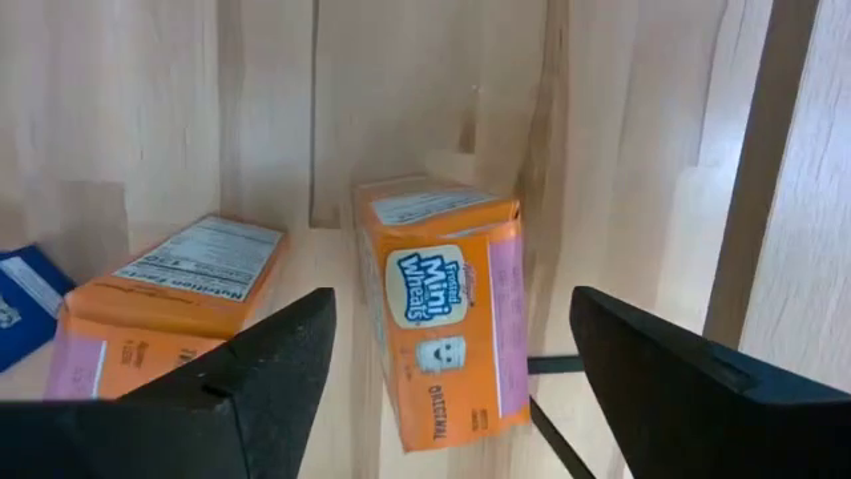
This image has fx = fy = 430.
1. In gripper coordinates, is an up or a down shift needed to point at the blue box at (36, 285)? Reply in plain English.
In gripper coordinates, the vertical direction toward the blue box at (36, 285) is down.
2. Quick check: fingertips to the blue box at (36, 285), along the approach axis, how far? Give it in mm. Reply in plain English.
The approach depth from the fingertips to the blue box at (36, 285) is about 73 mm.
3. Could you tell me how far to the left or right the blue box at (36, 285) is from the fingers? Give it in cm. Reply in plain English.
The left/right displacement of the blue box at (36, 285) relative to the tool tip is 18.2 cm to the left.
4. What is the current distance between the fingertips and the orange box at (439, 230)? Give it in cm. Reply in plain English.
Right now, the orange box at (439, 230) is 2.3 cm from the gripper tips.
